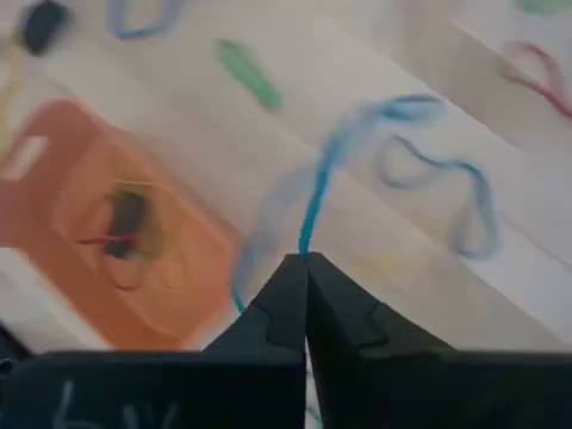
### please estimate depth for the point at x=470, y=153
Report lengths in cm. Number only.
31.7

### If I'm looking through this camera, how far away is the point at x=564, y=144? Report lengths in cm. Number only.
31.0

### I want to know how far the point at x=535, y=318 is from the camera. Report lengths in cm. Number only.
31.6

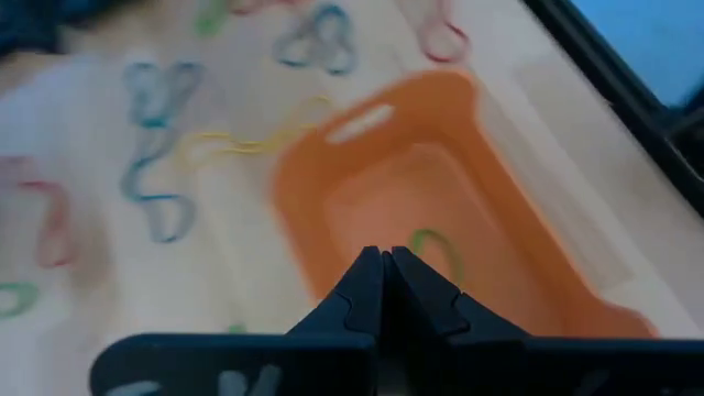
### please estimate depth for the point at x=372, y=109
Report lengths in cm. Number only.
22.1

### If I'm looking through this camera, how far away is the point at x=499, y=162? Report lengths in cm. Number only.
25.6

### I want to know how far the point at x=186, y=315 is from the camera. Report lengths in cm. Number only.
28.2

